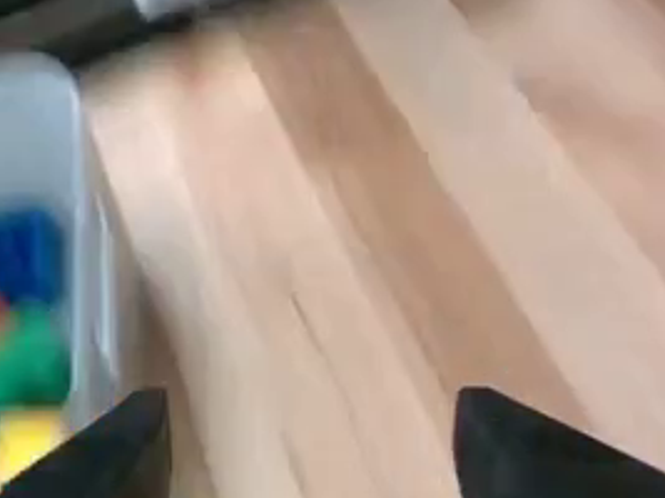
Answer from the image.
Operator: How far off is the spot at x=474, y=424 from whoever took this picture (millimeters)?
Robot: 99 mm
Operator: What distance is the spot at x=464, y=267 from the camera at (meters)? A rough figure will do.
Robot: 0.28 m
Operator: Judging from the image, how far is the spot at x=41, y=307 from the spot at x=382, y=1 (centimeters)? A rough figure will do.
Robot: 20 cm
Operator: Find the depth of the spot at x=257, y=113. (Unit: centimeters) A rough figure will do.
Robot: 34 cm
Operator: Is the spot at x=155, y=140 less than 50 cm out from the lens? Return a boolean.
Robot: true
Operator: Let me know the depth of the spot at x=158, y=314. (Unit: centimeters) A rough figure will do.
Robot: 28 cm
